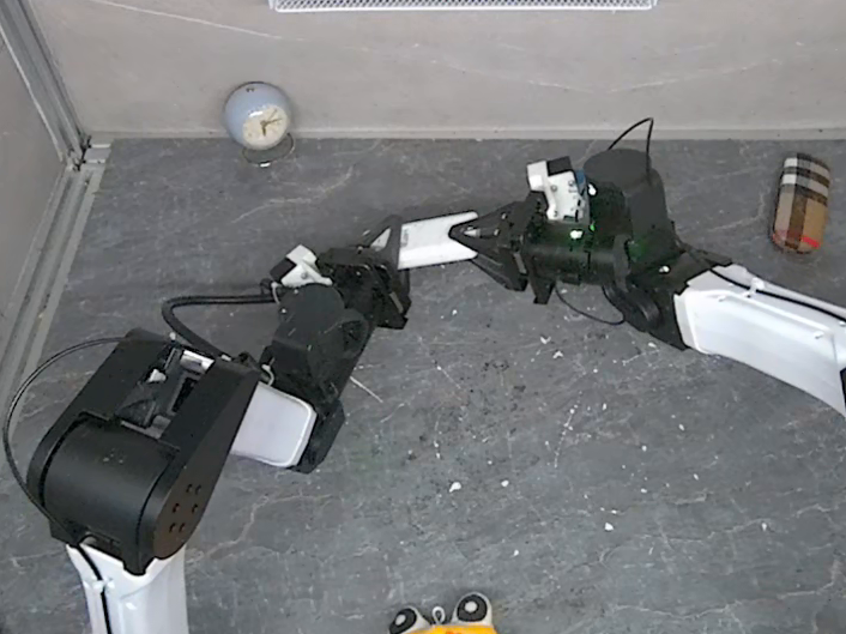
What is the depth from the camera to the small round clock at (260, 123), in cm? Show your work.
True size ≈ 11.8 cm
Opposite edges: (241, 84), (280, 162)
Size in the image = √((280 - 241)² + (162 - 84)²) = 87 px
Focal length ≈ 870 px
Distance = focal length · true size / size in the image = 870 · 11.8 / 87 = 118.0 cm
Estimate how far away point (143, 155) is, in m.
1.220
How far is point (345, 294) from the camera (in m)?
0.848
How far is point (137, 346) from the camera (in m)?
0.575
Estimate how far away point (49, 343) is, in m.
0.540
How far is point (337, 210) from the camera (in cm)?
114.8
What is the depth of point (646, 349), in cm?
101.6
